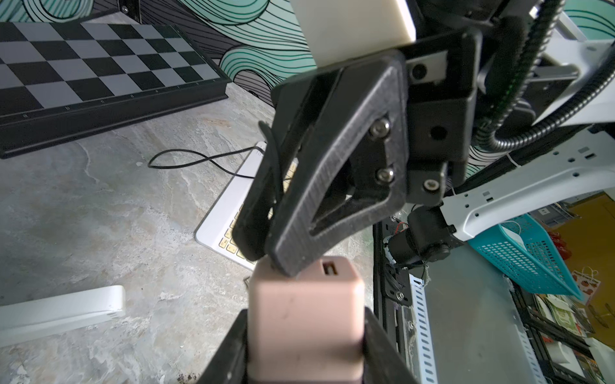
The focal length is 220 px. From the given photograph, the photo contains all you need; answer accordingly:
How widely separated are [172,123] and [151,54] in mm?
132

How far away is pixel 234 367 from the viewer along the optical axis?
64 millimetres

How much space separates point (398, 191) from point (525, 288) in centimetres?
90.5

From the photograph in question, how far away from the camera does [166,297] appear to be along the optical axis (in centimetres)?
26.4

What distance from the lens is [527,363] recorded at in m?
0.528

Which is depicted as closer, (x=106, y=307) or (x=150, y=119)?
(x=106, y=307)

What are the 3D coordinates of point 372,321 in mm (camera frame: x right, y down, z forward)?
(24, 46, 83)

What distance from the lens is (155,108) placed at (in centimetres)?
37.4

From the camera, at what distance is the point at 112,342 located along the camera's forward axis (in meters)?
0.223

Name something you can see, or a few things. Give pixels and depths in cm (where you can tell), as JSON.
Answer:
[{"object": "black cable", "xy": [197, 158]}, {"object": "pink charger block", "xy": [305, 317], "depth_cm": 7.5}]

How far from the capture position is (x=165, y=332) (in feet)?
0.810

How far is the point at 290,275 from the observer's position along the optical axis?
7.3 centimetres

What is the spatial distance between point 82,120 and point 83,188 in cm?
9.3

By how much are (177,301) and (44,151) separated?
25.8 cm

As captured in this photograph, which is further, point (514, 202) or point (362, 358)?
point (514, 202)

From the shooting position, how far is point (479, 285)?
0.599 metres

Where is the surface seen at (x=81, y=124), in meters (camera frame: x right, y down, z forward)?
(-0.318, -0.088, 0.299)

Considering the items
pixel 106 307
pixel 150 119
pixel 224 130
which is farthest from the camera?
pixel 224 130
